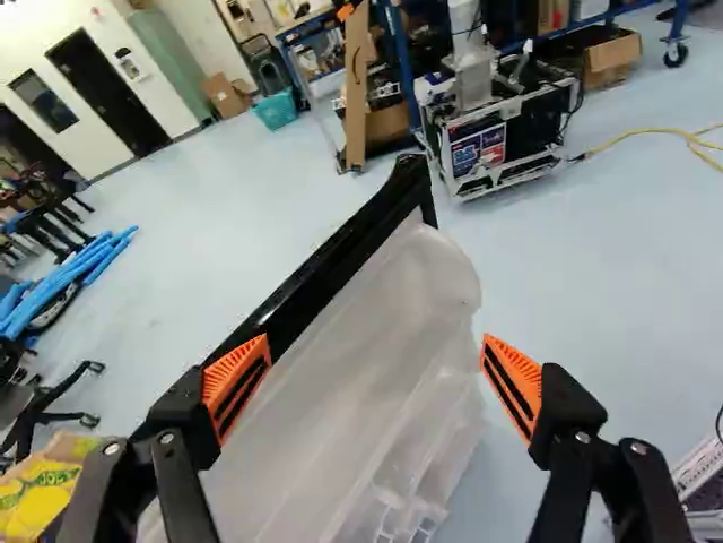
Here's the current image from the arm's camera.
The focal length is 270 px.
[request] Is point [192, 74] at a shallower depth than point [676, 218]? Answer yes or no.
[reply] no
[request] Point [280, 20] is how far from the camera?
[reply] ~3.99 meters
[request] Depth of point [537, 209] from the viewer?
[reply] ~1.27 meters
